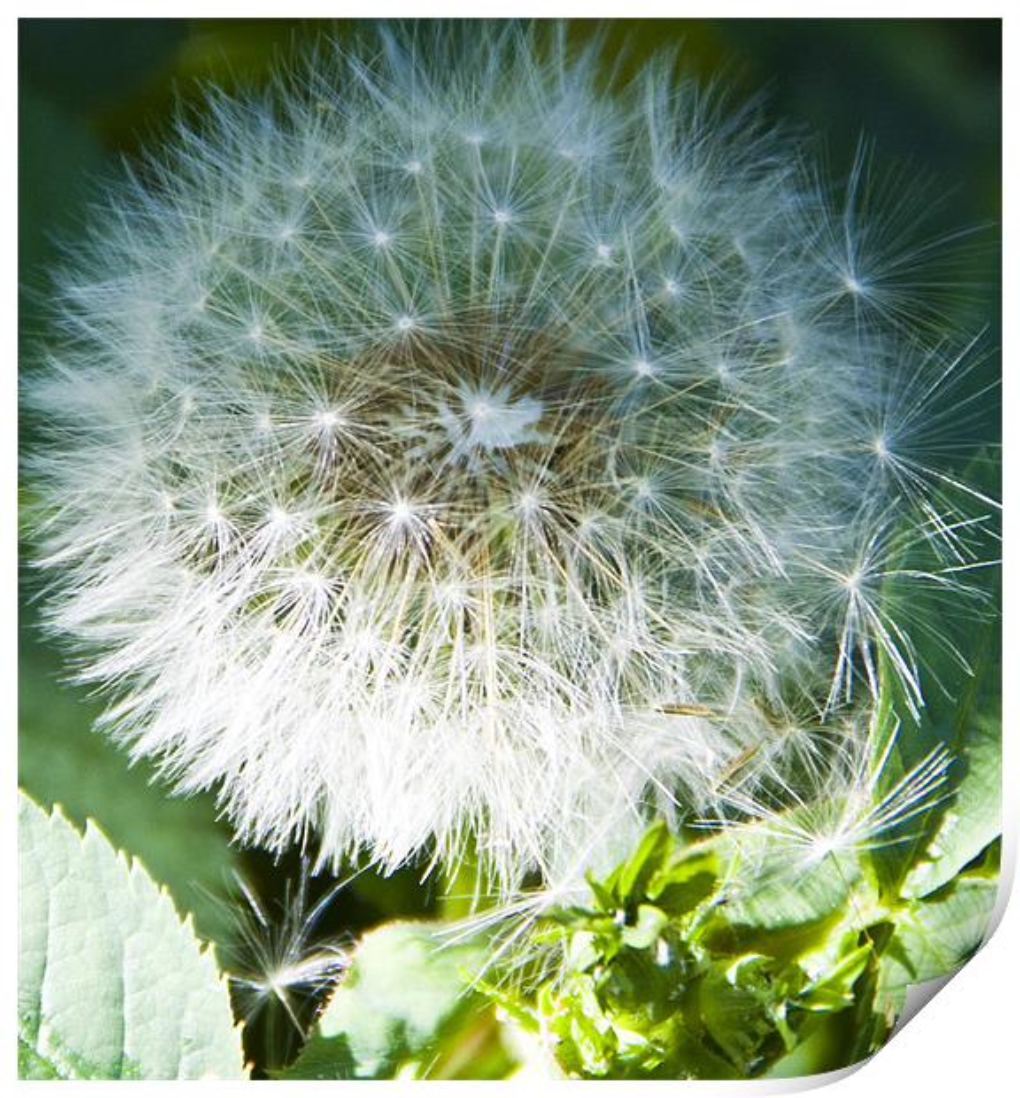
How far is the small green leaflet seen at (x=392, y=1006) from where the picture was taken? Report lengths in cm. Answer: 10.3 centimeters
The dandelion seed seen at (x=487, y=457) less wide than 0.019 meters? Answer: no
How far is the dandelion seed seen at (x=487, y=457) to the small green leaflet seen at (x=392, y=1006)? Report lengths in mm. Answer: 28 millimeters
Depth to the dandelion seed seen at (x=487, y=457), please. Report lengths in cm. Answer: 9.9 centimeters
